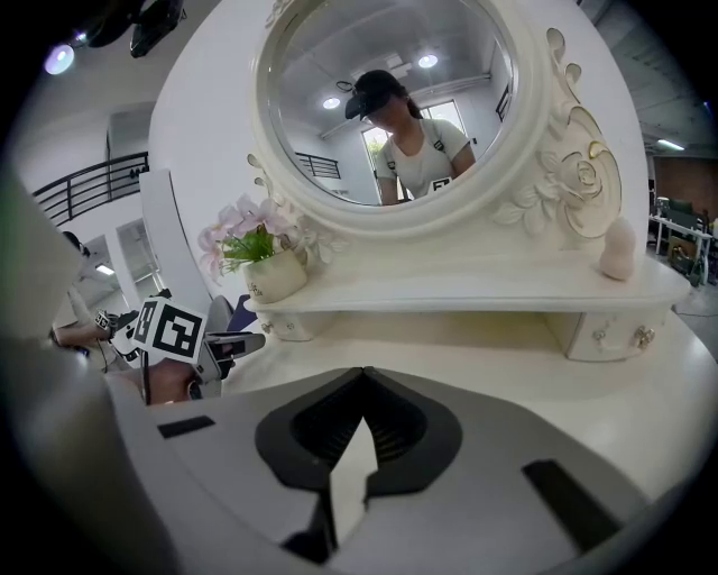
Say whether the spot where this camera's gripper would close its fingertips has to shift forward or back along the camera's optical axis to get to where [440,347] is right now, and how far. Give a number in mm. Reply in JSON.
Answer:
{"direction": "forward", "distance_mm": 106}

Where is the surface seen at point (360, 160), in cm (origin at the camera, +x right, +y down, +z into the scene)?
(-5.4, -288.9, 332.0)

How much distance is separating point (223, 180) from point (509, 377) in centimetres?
80.3

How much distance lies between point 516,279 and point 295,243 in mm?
369

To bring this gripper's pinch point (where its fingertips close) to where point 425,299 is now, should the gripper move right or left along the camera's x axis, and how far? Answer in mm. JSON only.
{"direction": "right", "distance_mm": 69}

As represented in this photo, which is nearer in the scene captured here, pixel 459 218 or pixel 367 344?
pixel 459 218

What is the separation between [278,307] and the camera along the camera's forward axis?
266mm

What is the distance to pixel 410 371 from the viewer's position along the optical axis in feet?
0.646

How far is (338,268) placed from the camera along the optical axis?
0.334m

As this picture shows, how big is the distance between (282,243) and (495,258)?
37.0 cm

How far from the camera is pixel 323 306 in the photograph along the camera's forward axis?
0.733 ft

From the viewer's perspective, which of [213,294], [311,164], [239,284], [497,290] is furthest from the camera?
[311,164]

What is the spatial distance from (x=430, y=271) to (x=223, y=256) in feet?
0.984

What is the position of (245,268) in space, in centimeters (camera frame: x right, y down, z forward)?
(-21.9, -3.4, 27.8)

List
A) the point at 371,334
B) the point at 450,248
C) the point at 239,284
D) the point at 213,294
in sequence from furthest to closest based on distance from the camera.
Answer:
the point at 213,294, the point at 239,284, the point at 371,334, the point at 450,248

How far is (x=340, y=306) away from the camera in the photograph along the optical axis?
213 mm

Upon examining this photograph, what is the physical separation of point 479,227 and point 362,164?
4.153m

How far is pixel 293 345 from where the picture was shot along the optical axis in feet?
1.016

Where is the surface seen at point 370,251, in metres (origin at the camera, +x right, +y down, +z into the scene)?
(0.014, -0.064, 0.292)

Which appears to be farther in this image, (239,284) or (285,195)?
(239,284)

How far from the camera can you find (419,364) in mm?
201

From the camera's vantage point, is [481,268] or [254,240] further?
[254,240]

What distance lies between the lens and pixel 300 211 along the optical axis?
12.10 inches

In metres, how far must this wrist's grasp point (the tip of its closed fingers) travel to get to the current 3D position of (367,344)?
0.161

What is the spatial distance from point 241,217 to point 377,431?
0.949 feet

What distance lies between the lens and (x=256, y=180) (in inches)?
12.30

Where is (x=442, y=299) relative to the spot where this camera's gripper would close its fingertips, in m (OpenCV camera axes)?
(0.083, -0.042, 0.046)
